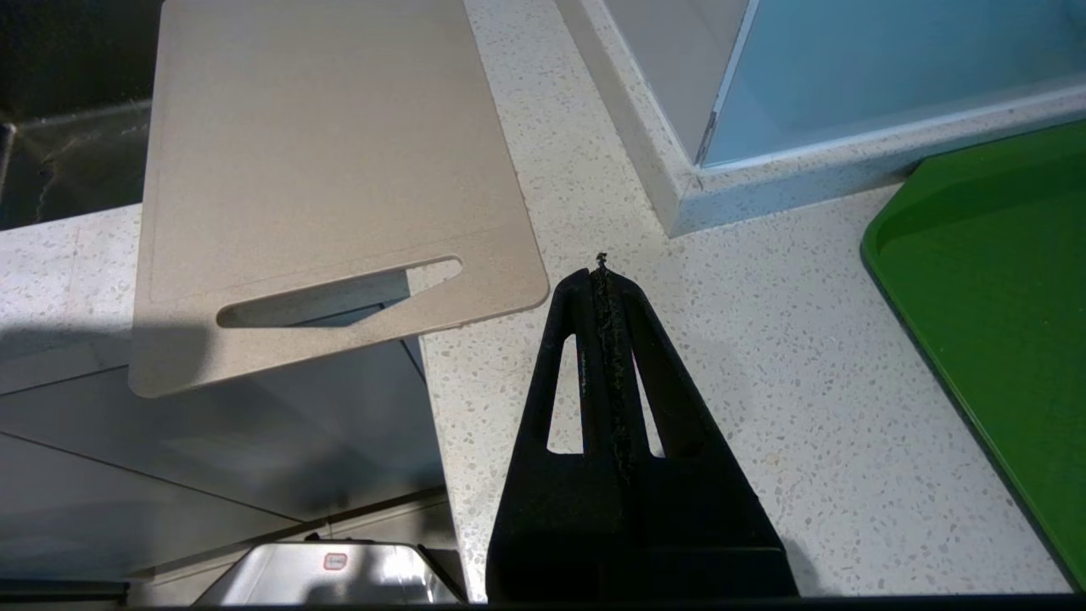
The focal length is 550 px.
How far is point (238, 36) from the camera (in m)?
0.452
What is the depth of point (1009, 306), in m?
0.323
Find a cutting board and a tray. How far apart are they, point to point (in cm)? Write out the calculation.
Cutting board: at (339, 170), depth: about 38.3 cm
Tray: at (993, 322), depth: about 31.8 cm
Offset in the image plane: about 42.0 cm
Depth offset = 38.3 - 31.8 = 6.5 cm
Total distance = sqrt(offset in the image plane^2 + depth offset^2) = sqrt(42.0^2 + 6.5^2) = 42.5 cm
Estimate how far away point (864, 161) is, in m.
0.339
